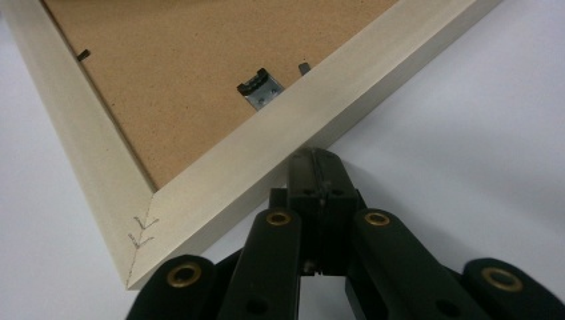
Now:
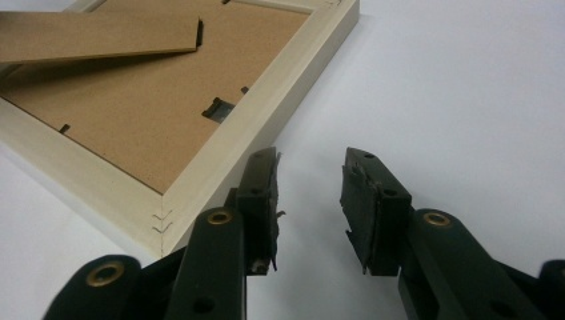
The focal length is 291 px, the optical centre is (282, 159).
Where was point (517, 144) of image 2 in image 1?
out of view
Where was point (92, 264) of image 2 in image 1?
on the gripper
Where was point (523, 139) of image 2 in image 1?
out of view
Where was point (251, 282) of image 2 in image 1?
hidden
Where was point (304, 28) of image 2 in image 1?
out of view
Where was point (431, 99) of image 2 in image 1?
out of view
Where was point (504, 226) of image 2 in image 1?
out of view
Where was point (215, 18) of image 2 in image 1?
out of view
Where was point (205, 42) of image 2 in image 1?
out of view
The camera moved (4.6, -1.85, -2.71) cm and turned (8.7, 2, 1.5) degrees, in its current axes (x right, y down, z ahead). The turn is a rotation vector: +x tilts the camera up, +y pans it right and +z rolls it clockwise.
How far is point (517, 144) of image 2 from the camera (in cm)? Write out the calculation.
Match in image 1: out of view, so can't triangulate
Depth ≈ 14.0 cm
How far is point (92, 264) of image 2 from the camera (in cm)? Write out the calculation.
Match in image 1: it moves with the camera, so can't triangulate
Depth ≈ 5.8 cm
